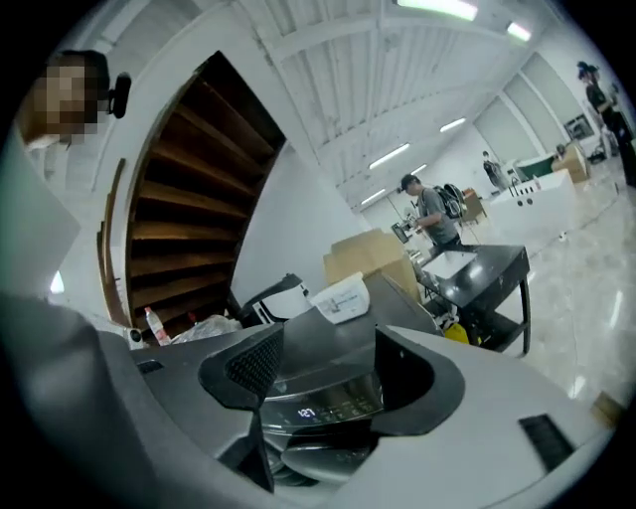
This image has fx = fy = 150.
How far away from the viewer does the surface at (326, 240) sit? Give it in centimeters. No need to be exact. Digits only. 171
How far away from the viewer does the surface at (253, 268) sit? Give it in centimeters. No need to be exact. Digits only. 175
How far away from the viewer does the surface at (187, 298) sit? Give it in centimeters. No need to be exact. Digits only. 128
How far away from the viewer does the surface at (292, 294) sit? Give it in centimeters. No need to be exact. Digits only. 125
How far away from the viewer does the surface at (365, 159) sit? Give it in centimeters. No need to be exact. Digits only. 333
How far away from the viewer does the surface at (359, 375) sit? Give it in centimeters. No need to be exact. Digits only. 19
